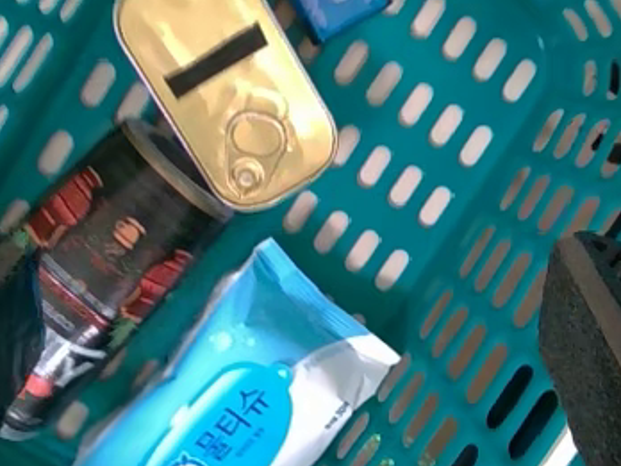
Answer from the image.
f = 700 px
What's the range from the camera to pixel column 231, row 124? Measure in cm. 27 cm.
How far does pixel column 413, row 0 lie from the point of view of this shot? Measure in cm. 31 cm.
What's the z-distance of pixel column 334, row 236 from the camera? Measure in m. 0.34 m.
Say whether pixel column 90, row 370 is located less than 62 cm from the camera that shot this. Yes.
